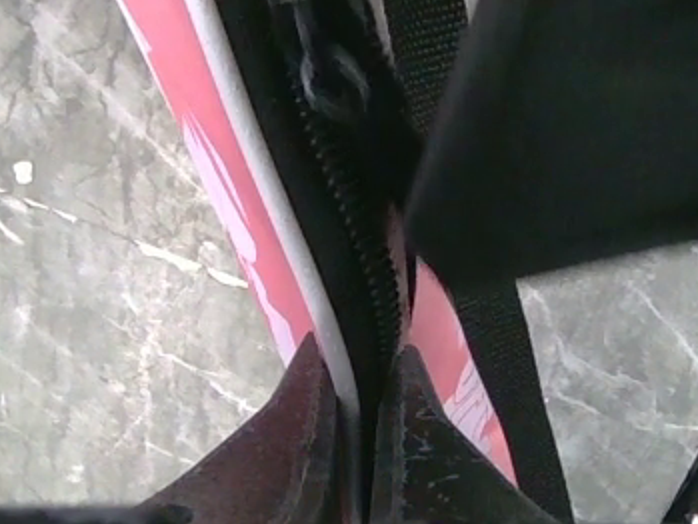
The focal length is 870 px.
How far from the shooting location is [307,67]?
3.78 inches

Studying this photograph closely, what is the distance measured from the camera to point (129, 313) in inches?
11.44

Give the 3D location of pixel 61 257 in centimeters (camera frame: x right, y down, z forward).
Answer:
(-9.2, -0.2, 28.5)

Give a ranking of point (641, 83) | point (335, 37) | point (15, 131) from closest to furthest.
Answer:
point (641, 83) < point (335, 37) < point (15, 131)

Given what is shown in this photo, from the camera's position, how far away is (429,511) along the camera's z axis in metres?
0.079

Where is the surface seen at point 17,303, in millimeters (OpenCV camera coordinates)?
(-107, 13, 289)

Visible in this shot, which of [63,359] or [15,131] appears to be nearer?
[15,131]

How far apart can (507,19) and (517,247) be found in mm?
26

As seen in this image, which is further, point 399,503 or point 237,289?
point 237,289

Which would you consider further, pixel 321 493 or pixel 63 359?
pixel 63 359

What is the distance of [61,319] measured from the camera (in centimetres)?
29.0

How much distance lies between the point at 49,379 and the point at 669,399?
217 mm

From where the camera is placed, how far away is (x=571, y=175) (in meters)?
0.077

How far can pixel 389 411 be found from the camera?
0.353 ft

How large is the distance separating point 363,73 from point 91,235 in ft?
0.662

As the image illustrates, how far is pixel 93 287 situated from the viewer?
11.33 inches

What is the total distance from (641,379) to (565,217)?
24.3 cm

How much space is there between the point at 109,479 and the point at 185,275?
0.079 metres

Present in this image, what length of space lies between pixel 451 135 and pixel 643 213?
1.9cm

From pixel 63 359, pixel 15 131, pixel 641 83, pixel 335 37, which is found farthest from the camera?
pixel 63 359

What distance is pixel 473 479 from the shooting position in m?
0.086

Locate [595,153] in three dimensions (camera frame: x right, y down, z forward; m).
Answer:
(0.022, -0.010, 0.075)

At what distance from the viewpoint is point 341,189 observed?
0.341 feet
